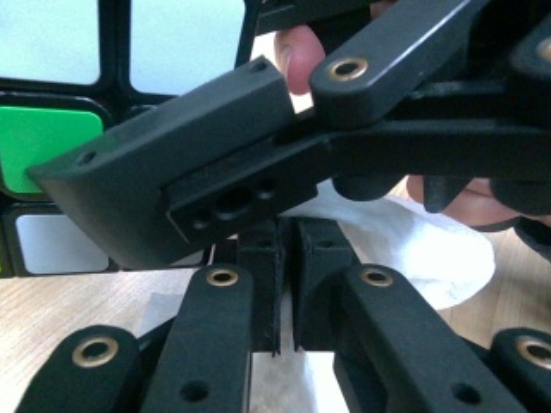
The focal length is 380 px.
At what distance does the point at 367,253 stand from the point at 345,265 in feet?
0.112

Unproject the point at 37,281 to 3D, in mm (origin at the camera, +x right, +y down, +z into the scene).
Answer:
(-105, 33, 156)

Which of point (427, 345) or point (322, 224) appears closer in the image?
point (427, 345)

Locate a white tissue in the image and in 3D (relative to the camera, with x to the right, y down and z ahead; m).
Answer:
(431,250), at (0.048, 0.014, 0.120)

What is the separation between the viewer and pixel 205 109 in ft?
0.134

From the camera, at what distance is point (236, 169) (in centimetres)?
4.3

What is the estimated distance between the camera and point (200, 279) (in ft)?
0.266

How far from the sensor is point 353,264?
3.65 inches

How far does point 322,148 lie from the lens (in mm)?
43

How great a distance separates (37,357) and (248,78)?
15.1 centimetres

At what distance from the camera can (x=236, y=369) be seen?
58 millimetres

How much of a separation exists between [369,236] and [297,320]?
39mm

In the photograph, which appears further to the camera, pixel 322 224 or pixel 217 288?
pixel 322 224

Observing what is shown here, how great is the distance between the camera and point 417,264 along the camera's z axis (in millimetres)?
120

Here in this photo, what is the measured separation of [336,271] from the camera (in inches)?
3.53

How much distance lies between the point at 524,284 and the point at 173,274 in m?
0.192

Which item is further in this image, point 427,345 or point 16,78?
point 427,345

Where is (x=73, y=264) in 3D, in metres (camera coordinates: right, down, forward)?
(-0.032, 0.009, 0.057)
